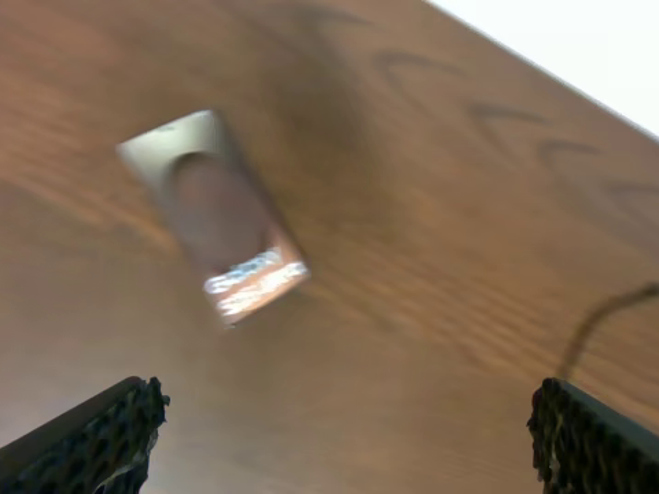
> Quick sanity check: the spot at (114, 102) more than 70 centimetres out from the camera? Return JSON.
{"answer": false}
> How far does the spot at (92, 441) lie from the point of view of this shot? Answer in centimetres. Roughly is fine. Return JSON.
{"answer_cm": 8}
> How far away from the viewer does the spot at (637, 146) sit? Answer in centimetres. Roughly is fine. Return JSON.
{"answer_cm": 54}
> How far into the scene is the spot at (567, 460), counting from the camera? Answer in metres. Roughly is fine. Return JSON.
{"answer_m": 0.08}
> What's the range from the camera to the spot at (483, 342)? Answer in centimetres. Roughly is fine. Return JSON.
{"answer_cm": 41}
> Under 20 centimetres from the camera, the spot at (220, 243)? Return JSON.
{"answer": false}
